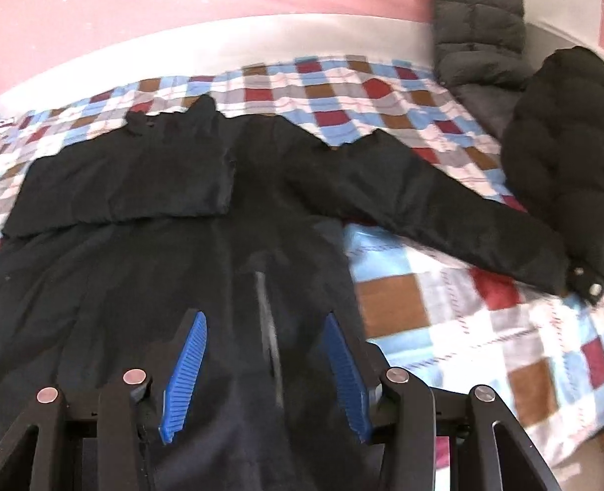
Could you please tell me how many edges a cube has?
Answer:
12 edges
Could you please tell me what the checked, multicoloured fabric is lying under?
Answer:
The checked fabric is under a black garment that is spread out on top of it.
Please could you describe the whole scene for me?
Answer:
A black garment with a long sleeve stretched out to the right lies on a patchwork-style checked cloth in blue, brown, red and white. Dark quilted, padded items sit at the right side, and there is a pink and white area behind the cloth. Two gripper fingers with blue pads are visible at the bottom.
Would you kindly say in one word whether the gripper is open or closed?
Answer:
Open
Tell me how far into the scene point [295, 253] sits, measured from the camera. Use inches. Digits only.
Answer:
12.6
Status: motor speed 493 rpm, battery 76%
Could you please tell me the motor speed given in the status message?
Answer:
493 rpm
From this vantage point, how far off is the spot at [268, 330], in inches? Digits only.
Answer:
10.2
